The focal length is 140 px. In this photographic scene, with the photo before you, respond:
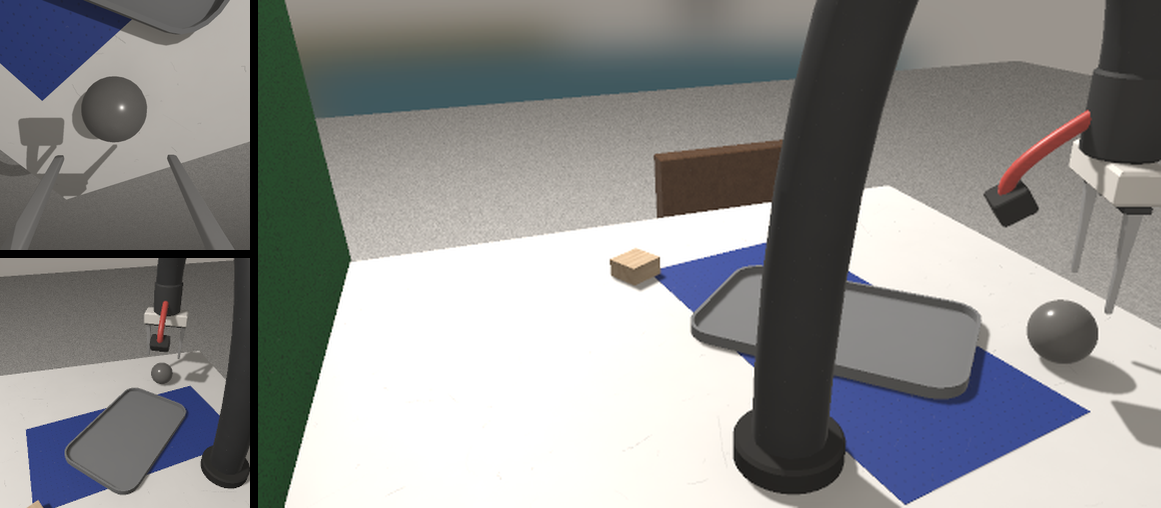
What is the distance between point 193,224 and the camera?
1853 millimetres

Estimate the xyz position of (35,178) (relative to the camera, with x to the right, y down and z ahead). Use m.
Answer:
(-0.839, 0.500, 1.214)

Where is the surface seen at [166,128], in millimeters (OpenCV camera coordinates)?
(53, 4, 188)

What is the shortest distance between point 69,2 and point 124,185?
1402 millimetres

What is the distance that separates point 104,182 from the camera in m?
0.24

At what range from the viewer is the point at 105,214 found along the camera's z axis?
1.63 meters

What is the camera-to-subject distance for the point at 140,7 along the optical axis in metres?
0.11

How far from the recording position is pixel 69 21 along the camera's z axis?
0.12m

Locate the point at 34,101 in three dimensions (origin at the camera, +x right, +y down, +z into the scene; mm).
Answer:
(-108, -28, 154)

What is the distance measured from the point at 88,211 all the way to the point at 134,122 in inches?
72.42

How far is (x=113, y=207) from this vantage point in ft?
5.09

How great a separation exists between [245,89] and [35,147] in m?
0.27

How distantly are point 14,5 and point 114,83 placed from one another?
10.7cm

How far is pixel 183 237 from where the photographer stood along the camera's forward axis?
209.4cm

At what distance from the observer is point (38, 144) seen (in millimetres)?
189

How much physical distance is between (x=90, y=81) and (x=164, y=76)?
7.9 centimetres

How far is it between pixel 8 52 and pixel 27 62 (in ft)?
0.06

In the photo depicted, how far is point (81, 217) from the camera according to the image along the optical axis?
1.65 meters
